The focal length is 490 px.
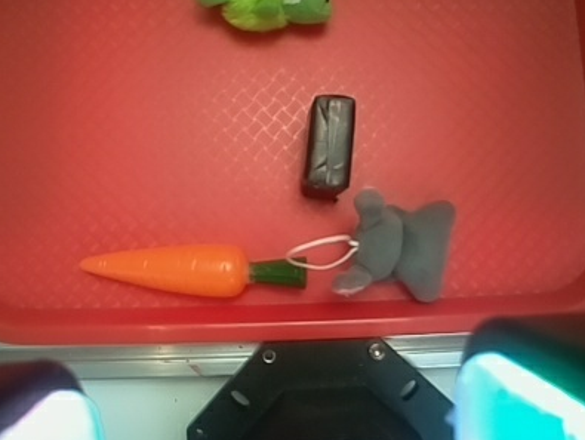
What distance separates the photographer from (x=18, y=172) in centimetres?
26.5

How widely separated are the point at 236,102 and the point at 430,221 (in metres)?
0.123

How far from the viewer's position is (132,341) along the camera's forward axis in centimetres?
25.1

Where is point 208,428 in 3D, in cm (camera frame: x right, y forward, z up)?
(-4.3, 24.8, -10.7)

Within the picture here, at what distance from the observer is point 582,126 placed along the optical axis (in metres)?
0.277

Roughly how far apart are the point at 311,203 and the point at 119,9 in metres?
0.156

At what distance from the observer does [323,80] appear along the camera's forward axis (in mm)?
273

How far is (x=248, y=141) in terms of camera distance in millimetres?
270

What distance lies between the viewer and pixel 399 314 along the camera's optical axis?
0.839 feet

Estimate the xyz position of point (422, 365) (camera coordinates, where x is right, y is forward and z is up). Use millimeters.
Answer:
(71, 265, -79)

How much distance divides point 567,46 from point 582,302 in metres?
0.148

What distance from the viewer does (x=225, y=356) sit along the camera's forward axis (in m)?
0.270

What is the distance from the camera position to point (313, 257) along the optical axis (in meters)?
0.266

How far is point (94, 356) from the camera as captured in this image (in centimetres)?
26.9

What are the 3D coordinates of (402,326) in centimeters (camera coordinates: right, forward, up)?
(5.7, 25.3, -5.5)

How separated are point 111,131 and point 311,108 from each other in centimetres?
11.2

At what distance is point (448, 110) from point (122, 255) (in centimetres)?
19.7

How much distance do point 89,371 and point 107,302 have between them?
1.64 inches
